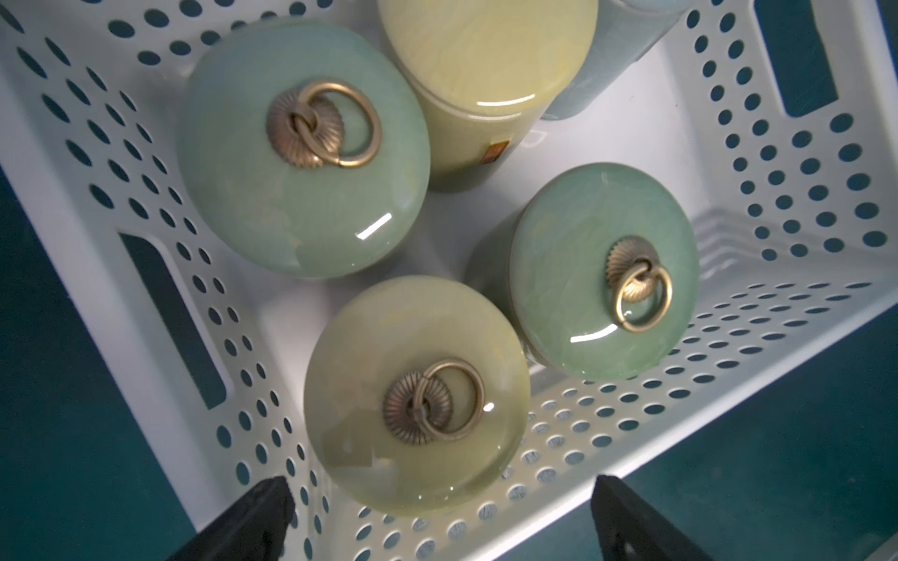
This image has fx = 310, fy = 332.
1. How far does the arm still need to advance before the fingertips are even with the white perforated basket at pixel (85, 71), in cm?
It's 9.3 cm.
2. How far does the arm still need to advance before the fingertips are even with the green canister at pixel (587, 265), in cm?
It's 4.0 cm.
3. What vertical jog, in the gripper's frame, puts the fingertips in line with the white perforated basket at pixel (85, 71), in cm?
It's 11.0 cm up.
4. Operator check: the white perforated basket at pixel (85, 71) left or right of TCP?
Pretty sure it's left.
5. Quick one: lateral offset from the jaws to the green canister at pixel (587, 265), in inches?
2.0 in right or so.
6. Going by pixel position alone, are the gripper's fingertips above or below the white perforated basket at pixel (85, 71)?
The gripper's fingertips appear below the white perforated basket at pixel (85, 71) in the photo.
